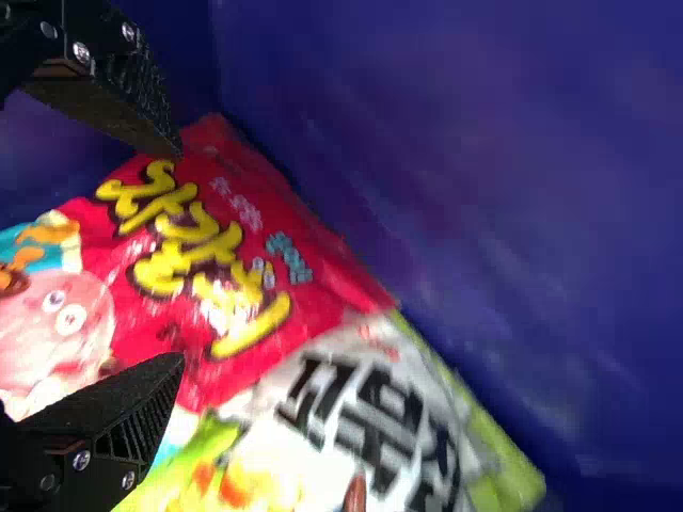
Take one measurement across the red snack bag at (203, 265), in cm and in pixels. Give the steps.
Actual size ≈ 12.6 cm
Opposite edges: (115, 316), (305, 208)
Size in pixels = sqrt((305 - 115)^2 + (316 - 208)^2) = 219 px
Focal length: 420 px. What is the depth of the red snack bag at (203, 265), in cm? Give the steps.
Distance from the camera = focal length * actual size / size in pixels = 420 * 12.6 / 219 = 24.2 cm
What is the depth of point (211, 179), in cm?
24.8
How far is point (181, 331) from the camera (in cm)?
21.2
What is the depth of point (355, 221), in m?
0.25
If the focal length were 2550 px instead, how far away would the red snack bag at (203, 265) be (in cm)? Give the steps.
Distance from the camera = focal length * actual size / size in pixels = 2550 * 12.6 / 219 = 146.7 cm
